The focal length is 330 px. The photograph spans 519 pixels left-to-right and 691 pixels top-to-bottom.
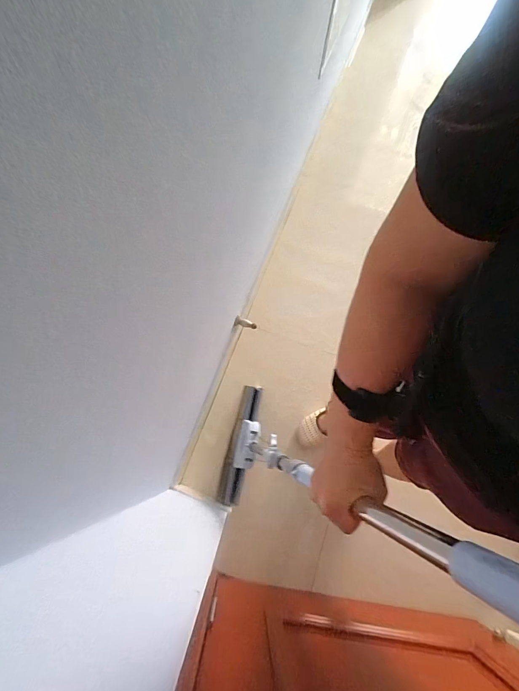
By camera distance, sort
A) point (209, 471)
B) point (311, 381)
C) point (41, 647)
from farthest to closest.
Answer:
point (311, 381) > point (209, 471) > point (41, 647)

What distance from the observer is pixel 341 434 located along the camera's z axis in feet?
1.221

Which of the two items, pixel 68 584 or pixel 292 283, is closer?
pixel 68 584

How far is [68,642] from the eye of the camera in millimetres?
585

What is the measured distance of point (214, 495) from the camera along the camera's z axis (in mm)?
1032

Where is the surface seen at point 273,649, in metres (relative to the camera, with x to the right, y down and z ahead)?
(0.027, 0.590, 0.649)

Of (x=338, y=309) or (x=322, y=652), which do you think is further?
(x=338, y=309)

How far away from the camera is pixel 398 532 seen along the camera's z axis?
29.0 cm

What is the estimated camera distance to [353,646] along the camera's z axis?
71.0 centimetres

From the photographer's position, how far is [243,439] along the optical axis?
97.2 cm

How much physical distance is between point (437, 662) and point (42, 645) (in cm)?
76.1

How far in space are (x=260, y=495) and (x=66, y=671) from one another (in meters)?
0.721

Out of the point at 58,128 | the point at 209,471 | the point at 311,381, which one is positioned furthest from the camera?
the point at 311,381

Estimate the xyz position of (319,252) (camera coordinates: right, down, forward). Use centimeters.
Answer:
(23.9, -36.7, 132.3)

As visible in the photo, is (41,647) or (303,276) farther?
(303,276)

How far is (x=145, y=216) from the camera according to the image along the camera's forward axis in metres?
0.892

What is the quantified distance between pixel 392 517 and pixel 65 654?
64.2 cm

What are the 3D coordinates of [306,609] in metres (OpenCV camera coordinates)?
(0.115, 0.643, 0.813)

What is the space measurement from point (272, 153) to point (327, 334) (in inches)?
25.37

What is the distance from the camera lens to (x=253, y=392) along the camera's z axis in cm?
111.6

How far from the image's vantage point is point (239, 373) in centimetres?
116.7

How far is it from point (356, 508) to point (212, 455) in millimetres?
798

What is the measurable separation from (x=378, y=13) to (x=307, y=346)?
185.2cm
